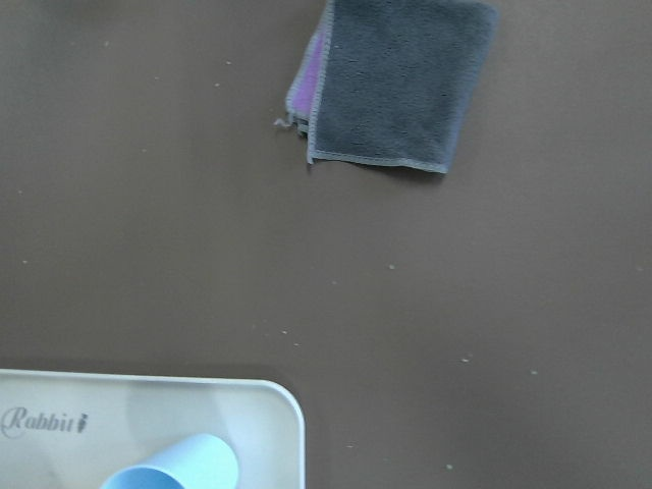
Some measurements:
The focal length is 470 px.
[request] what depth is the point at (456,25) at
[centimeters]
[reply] About 33.1 centimetres
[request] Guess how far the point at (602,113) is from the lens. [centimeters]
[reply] About 32.2 centimetres
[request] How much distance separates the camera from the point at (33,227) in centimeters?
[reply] About 41.3 centimetres
